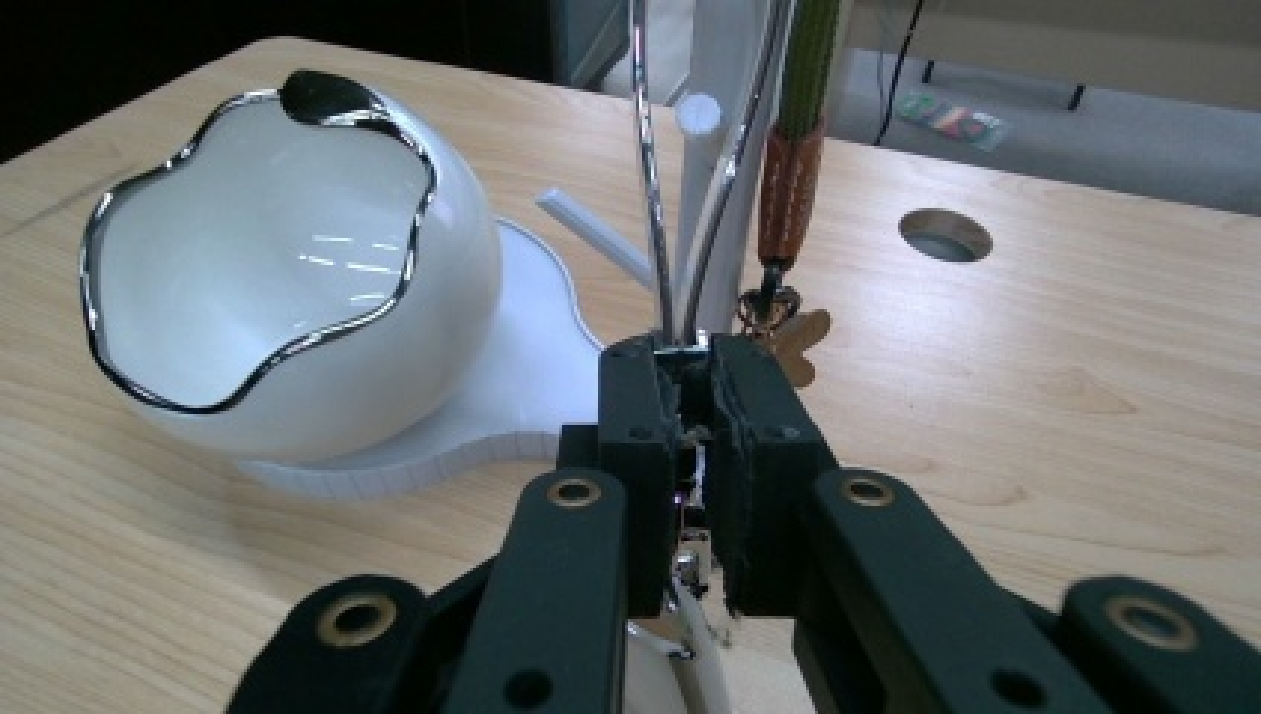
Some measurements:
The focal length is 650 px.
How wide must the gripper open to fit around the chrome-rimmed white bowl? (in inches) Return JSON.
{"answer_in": 4.7}

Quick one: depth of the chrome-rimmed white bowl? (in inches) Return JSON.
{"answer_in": 10.4}

